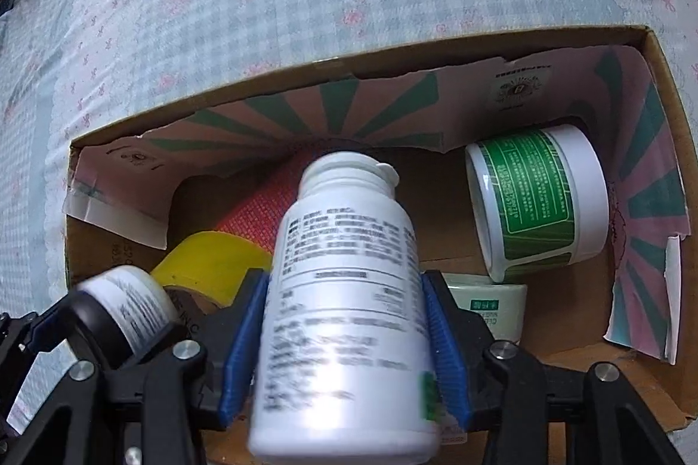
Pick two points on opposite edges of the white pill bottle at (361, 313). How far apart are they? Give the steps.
Physical size ~ 4.5 cm
Edges: (266, 303), (426, 321)
Size in pixels = sqrt((426 - 266)**2 + (321 - 303)**2) = 161 px
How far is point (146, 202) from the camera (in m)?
0.23
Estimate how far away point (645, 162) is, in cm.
12.1
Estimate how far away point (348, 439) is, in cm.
6.7
